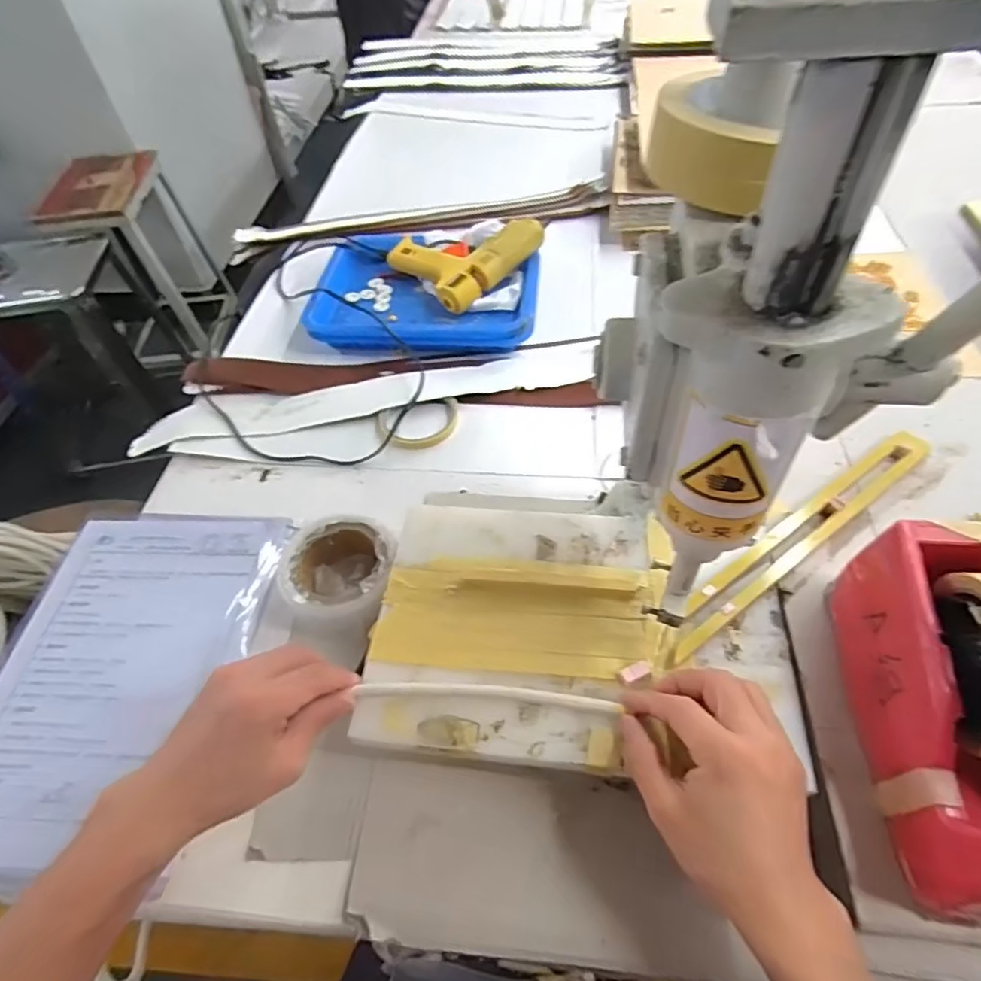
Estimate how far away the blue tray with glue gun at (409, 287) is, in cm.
77.6
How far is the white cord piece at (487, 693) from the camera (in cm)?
40.9
